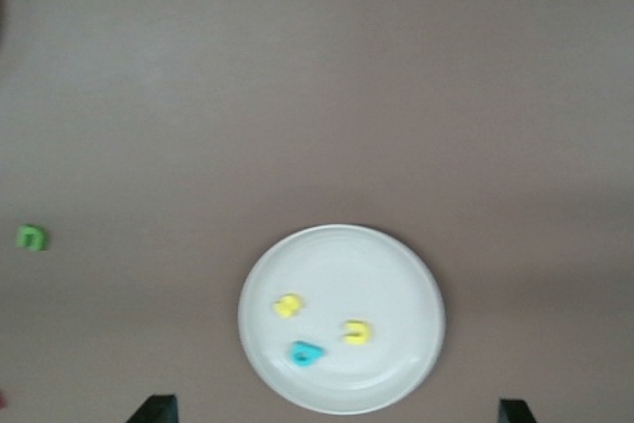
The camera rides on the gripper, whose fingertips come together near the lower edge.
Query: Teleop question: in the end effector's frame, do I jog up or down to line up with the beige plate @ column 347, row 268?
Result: down
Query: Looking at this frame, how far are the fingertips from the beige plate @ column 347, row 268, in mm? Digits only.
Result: 378
